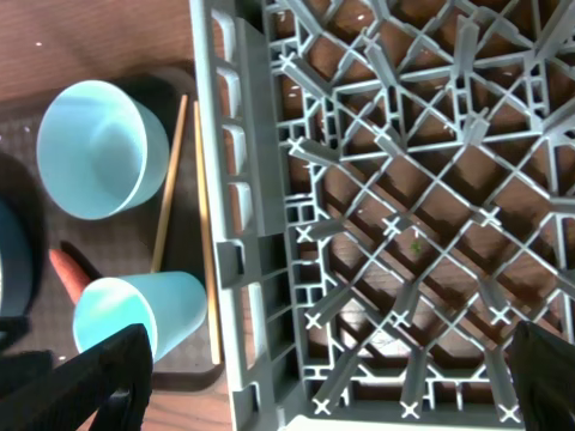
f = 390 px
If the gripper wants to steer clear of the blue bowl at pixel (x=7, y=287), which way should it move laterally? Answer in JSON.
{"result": "right"}
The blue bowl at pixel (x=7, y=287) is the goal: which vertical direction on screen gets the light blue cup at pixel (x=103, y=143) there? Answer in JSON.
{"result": "down"}
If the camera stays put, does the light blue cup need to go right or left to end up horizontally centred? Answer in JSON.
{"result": "right"}
